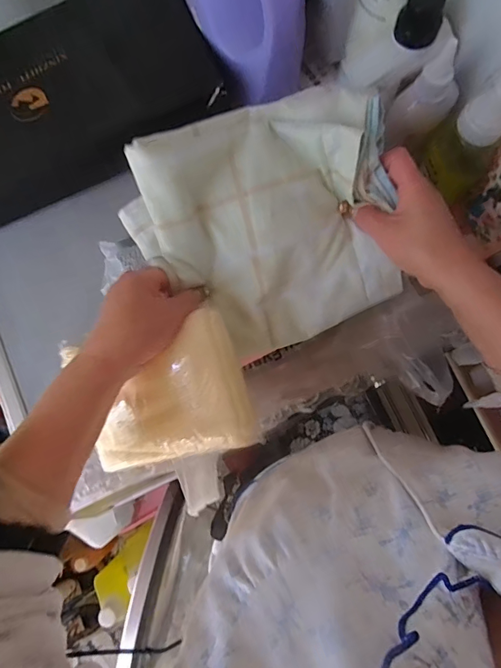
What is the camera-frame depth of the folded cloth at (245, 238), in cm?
36.9
